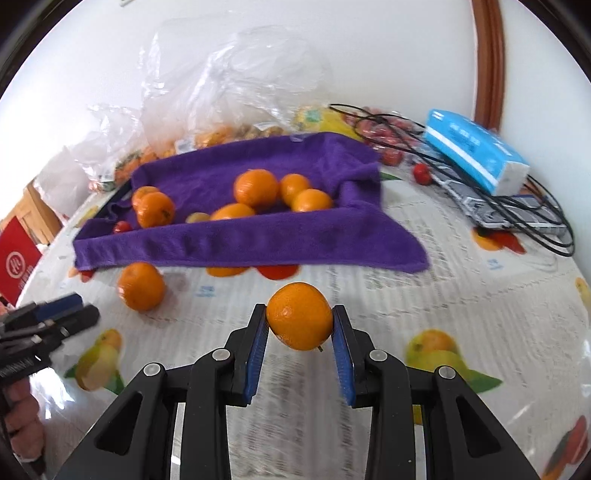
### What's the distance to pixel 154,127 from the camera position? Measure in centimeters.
31.2 cm

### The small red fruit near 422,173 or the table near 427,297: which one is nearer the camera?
The table

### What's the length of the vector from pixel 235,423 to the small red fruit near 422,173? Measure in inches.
12.0 in

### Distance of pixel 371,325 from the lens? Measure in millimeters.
134 mm

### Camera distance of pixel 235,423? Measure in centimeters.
9.3 cm

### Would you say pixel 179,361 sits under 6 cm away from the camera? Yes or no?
No

